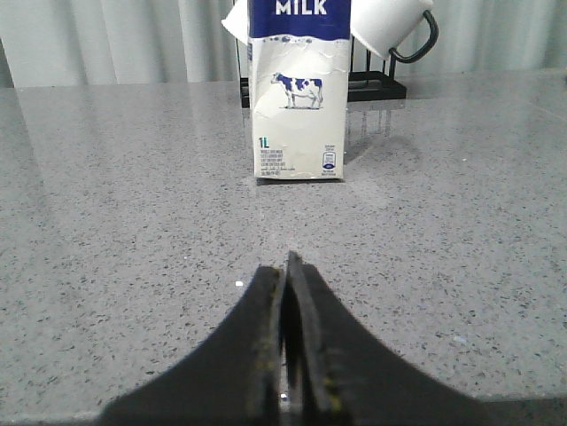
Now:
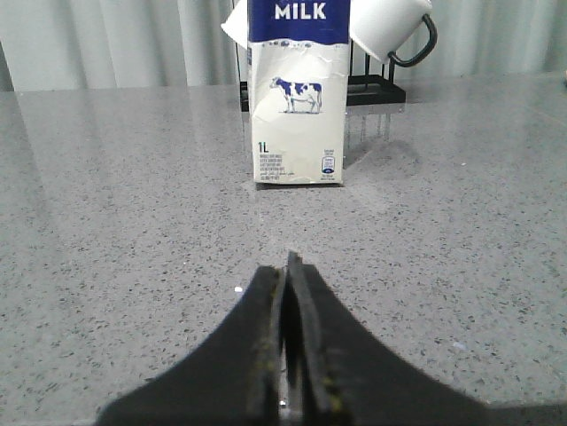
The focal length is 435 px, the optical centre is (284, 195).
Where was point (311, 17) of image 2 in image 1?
[312, 12]
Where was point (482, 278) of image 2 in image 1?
[483, 272]
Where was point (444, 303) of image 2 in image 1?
[445, 298]
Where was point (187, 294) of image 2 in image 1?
[188, 288]
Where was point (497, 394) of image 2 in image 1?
[498, 387]
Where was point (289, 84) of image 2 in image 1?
[290, 80]
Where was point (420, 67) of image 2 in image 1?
[420, 63]
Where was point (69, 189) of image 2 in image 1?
[69, 184]
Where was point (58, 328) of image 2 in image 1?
[59, 322]
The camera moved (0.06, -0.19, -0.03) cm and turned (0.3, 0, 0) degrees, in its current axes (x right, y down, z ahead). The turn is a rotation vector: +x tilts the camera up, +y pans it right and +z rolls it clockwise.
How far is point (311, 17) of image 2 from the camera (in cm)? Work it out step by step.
Match in image 1: (312, 12)
Lens distortion: small
Corrected for the turn = (312, 12) rotated by (-0.3, 0, 0) degrees = (312, 15)
Parallax in y = 15 - 17 = -2 px, too small to triangulate
Estimated depth: about 30.9 cm
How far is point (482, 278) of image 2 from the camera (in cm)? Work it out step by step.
Match in image 1: (483, 272)
Lens distortion: small
Corrected for the turn = (483, 272) rotated by (-0.3, 0, 0) degrees = (483, 274)
Parallax in y = 274 - 278 = -4 px, too small to triangulate
Estimated depth: about 25.0 cm
